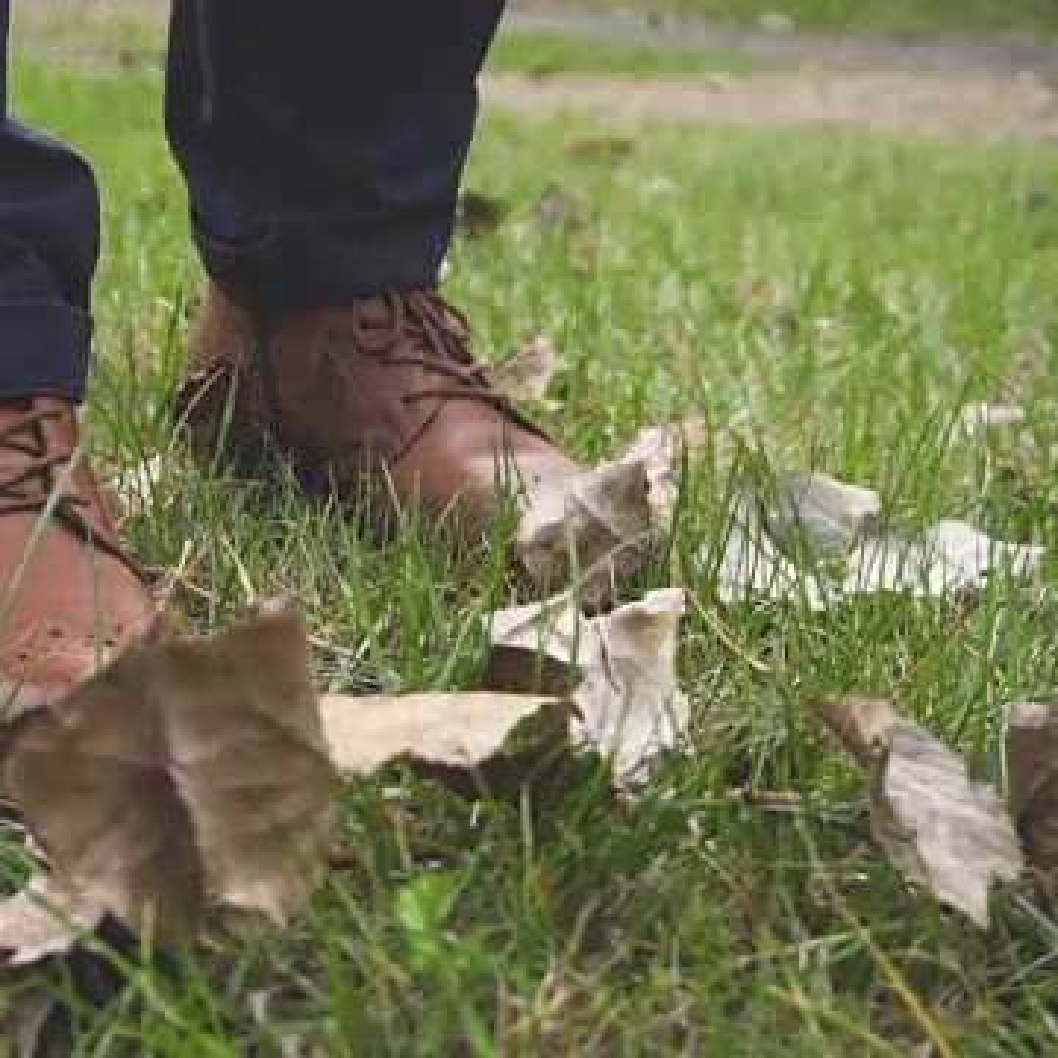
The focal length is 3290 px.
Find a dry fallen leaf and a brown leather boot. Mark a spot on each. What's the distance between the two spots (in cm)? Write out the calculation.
Dry fallen leaf: at (186, 777), depth ≈ 111.5 cm
Brown leather boot: at (365, 407), depth ≈ 162.0 cm
Gap in the image plane ≈ 16.9 cm
Depth gap = 162.0 - 111.5 = 50.5 cm
Total distance = √(gap in the image plane² + depth gap²) = √(16.9² + 50.5²) = 53.3 cm
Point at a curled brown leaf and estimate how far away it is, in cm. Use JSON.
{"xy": [927, 806], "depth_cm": 116.2}
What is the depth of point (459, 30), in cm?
163.3
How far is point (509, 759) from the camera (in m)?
1.185
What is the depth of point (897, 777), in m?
1.175
